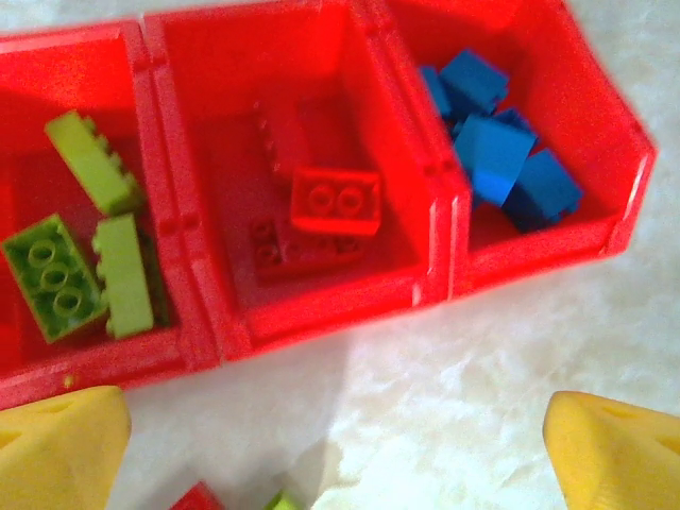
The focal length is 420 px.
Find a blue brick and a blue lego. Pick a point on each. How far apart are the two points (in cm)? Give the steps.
Blue brick: pixel (475, 85), depth ~ 27.5 cm
Blue lego: pixel (546, 193), depth ~ 25.3 cm
Difference in the image plane ~ 8.3 cm
Depth difference = 27.5 - 25.3 = 2.2 cm
Distance = sqrt(difference in the image plane**2 + depth difference**2) = sqrt(8.3**2 + 2.2**2) = 8.6 cm
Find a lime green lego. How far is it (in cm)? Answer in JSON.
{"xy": [53, 273], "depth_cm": 22.2}
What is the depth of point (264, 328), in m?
0.206
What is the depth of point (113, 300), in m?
0.210
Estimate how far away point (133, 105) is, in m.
0.255
